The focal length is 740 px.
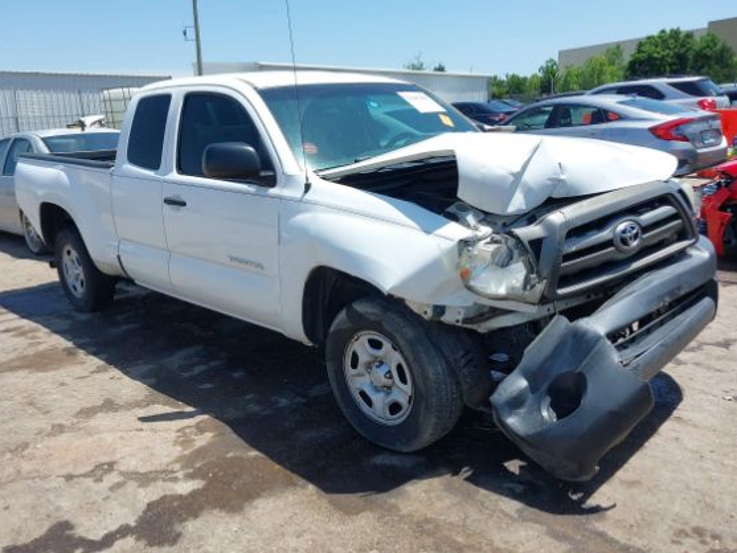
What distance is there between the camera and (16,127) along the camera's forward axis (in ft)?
88.9

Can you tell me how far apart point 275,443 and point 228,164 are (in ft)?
5.15

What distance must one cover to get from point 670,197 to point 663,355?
95 cm

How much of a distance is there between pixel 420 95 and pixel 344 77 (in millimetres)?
575

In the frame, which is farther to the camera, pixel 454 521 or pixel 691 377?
pixel 691 377

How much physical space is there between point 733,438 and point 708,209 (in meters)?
3.72

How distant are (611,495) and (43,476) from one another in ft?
9.42

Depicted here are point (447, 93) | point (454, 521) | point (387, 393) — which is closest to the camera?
point (454, 521)

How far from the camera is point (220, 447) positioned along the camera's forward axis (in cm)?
407

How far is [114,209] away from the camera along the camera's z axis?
569 centimetres

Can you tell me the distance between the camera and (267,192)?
424 cm

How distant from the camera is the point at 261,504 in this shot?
11.4 feet

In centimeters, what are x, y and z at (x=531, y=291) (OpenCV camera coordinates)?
(72, 7, 328)

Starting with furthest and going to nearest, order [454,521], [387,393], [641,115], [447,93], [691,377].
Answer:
1. [447,93]
2. [641,115]
3. [691,377]
4. [387,393]
5. [454,521]

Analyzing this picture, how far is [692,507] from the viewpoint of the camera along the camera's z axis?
329 centimetres

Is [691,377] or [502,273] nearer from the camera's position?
[502,273]

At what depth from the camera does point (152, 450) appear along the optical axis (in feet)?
13.4

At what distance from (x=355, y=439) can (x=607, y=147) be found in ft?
6.91

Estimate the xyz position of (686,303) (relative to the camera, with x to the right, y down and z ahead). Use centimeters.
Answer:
(168, 14, 395)

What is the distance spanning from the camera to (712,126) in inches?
419

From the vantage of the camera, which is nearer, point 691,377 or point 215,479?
point 215,479

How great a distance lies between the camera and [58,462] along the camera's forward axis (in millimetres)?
4018

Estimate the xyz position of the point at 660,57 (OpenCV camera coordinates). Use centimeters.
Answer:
(2133, -1598, 5455)
